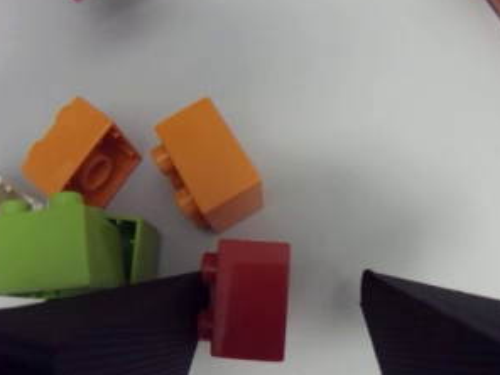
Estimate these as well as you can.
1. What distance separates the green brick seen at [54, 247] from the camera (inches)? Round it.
3
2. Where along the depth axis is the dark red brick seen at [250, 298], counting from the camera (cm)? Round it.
10
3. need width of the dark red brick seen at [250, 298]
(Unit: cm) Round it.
2
